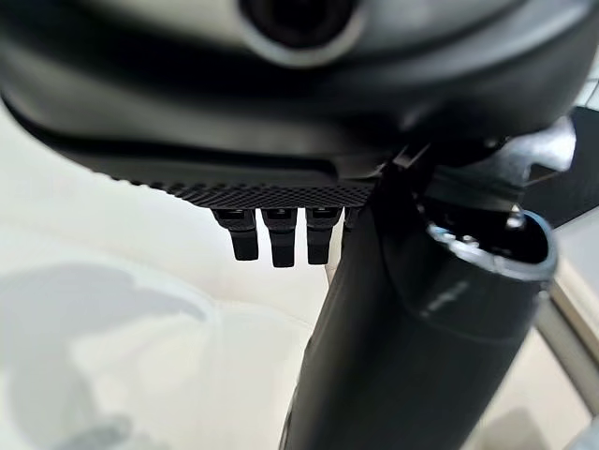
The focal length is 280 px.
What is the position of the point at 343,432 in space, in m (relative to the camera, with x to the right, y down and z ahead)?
(0.009, 0.056, 0.081)

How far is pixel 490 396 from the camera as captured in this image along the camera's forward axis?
7.2 cm

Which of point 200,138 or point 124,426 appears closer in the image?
point 200,138

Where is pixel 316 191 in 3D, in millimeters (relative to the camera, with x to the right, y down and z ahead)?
(1, -13, 86)

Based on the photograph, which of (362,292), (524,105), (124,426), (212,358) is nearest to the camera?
(524,105)

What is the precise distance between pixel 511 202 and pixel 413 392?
0.172 ft

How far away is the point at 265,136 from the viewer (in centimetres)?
6.1

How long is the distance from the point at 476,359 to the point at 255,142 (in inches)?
2.77

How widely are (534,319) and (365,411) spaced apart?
47 millimetres

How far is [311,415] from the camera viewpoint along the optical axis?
9.0 cm

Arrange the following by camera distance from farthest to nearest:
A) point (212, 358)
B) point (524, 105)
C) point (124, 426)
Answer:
point (212, 358) → point (124, 426) → point (524, 105)

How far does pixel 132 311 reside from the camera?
25.4 centimetres

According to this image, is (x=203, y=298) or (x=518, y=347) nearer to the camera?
(x=518, y=347)

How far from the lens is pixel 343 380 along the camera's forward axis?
0.082m

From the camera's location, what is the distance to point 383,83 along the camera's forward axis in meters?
0.053

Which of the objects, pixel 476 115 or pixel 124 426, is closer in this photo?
pixel 476 115

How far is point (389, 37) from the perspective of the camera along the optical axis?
0.158ft

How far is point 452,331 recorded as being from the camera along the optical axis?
0.065 m

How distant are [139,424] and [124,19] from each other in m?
0.277

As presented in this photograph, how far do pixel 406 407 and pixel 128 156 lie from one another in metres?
0.091

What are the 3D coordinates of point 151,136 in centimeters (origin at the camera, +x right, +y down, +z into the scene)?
(-3.4, -2.1, 6.0)

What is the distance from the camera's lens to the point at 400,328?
71 millimetres

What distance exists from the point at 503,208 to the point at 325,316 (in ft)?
0.198
